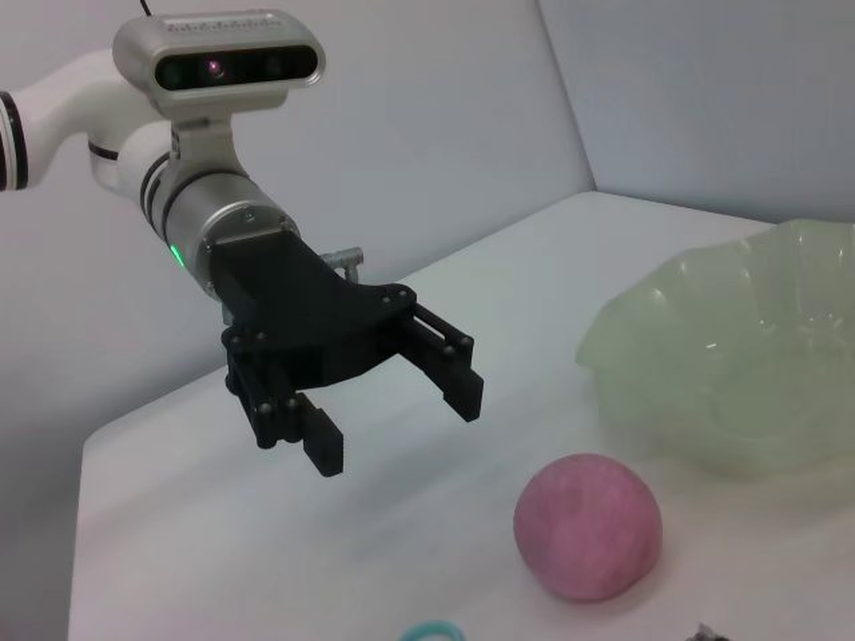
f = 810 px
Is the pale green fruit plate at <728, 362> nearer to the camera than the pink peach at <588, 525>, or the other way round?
The pink peach, it seems.
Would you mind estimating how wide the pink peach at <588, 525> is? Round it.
7 centimeters
